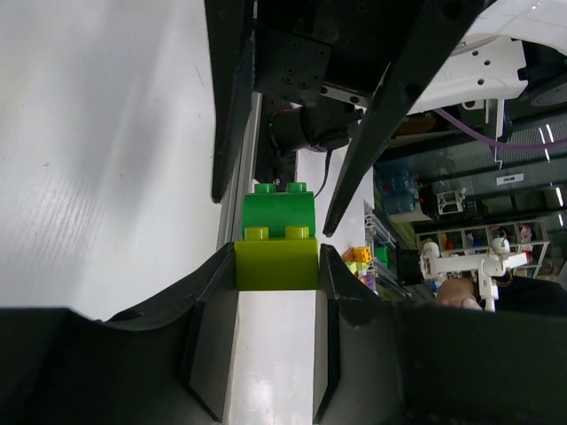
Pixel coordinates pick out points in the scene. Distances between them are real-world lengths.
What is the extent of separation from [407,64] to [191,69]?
34.0cm

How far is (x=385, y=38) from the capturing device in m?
0.154

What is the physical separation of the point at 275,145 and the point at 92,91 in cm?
28.3

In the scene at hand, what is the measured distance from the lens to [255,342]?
17.24 inches

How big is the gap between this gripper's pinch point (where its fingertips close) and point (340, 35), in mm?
105

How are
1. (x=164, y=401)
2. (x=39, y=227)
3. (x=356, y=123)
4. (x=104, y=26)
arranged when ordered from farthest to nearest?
1. (x=356, y=123)
2. (x=104, y=26)
3. (x=39, y=227)
4. (x=164, y=401)

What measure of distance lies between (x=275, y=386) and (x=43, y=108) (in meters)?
0.408

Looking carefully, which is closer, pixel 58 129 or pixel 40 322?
pixel 40 322

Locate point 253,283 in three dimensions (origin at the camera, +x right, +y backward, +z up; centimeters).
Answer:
(-1.1, -13.5, -2.6)

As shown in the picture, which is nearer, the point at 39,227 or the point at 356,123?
the point at 39,227

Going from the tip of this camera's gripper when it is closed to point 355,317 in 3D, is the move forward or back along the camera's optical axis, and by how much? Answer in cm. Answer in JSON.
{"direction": "back", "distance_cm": 7.6}

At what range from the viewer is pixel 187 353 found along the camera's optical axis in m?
0.080

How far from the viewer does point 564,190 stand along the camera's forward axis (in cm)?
459.3

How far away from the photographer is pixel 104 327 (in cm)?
4.5

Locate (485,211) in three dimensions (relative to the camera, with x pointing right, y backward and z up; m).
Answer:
(3.007, -5.153, 0.067)

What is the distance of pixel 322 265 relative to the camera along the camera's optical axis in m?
0.117

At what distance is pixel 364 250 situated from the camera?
771mm

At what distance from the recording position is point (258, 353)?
440mm

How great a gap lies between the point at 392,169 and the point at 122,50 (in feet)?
14.290

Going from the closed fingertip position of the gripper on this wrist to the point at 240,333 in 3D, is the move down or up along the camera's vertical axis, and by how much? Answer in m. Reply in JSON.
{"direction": "down", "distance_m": 0.123}

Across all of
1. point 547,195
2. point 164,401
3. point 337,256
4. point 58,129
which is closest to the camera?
point 164,401

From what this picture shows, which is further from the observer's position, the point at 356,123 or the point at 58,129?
the point at 356,123

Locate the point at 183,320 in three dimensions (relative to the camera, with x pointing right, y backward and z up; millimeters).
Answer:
(-22, -78, -24)

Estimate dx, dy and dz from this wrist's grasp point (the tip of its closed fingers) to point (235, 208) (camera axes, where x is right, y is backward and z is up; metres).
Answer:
(-0.056, -0.301, 0.026)

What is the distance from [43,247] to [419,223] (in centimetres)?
583.6

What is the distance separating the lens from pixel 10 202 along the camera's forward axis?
23.4 centimetres

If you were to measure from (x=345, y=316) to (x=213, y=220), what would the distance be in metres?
0.352
